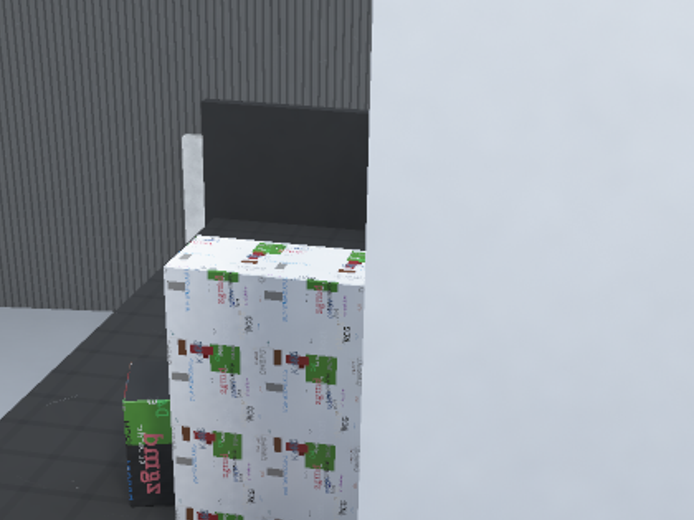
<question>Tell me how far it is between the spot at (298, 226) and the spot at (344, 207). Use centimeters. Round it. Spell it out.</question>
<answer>six centimetres</answer>
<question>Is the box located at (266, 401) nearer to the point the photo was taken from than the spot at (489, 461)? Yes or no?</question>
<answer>no</answer>
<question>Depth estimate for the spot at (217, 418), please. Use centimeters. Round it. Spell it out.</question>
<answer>sixty-eight centimetres</answer>
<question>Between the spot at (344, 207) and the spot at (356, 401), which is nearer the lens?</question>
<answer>the spot at (356, 401)</answer>
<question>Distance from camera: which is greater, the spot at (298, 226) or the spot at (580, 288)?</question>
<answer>the spot at (298, 226)</answer>
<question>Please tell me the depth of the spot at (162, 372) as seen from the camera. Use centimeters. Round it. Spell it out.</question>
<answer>seventy-eight centimetres</answer>
